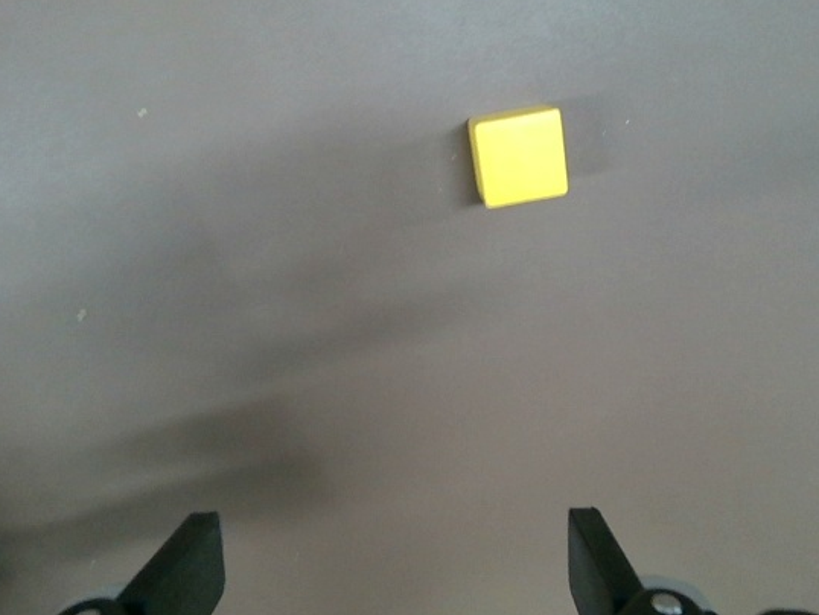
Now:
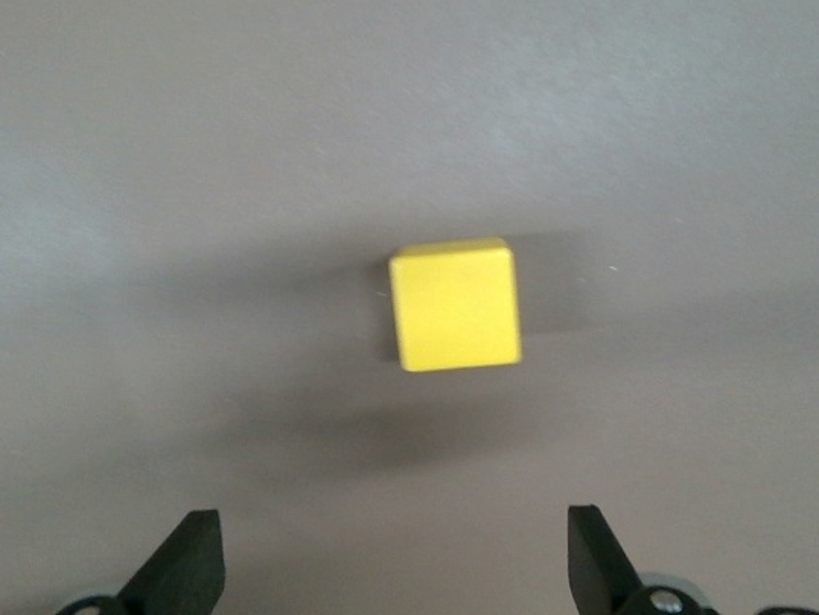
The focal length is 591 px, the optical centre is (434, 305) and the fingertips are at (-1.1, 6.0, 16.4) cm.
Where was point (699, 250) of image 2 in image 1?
[692, 102]
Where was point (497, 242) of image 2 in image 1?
[547, 106]
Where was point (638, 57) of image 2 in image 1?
out of view
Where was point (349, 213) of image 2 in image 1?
[425, 93]
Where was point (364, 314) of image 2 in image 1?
[441, 173]
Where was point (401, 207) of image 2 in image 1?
[466, 85]
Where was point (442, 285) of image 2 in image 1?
[511, 141]
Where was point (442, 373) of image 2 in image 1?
[509, 209]
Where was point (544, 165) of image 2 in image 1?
[573, 43]
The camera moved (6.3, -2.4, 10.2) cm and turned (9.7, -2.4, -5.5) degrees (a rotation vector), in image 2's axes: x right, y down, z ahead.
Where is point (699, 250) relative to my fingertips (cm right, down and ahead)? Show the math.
Same point in image 1: (692, 102)
Lens distortion: small
Without the rotation = (692, 102) rotated by (-9.7, 2.4, 5.5) degrees = (725, 232)
Disparity in x = 725 - 699 = 26 px
Pixels from centre = 725 - 434 = 291 px
Depth = (focal length × move right - pixels from centre × move ahead) / disparity = (591 × 6.3 - 291 × 10.2) / 26 = (3723.3 - 2968.2) / 26 = 755.1 / 26 = 29.0 cm
Right of the camera = (x - centre x) × depth / focal length = (699 - 434) × 29.0 / 591 = 13.0 cm
Down from the camera = (y - centre y) × depth / focal length = (250 - 305) × 29.0 / 591 = -2.7 cm
Offset = (right, down, depth) - fingertips = (13.0, -2.7, 29.0) - (-1.1, 6.0, 16.4) = (14.1, -8.7, 12.6) cm
Between the fingers? no
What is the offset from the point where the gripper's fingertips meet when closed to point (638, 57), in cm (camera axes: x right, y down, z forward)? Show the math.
Same point in image 1: out of view, so can't triangulate
Depth by eye ≈ 27.1 cm
Right of the camera = (x - centre x) × depth / focal length = (638 - 434) × 27.1 / 591 = 9.4 cm
Down from the camera = (y - centre y) × depth / focal length = (57 - 305) × 27.1 / 591 = -11.4 cm
Offset = (right, down, depth) - fingertips = (9.4, -11.4, 27.1) - (-1.1, 6.0, 16.4) = (10.5, -17.4, 10.7) cm
Between the fingers? no
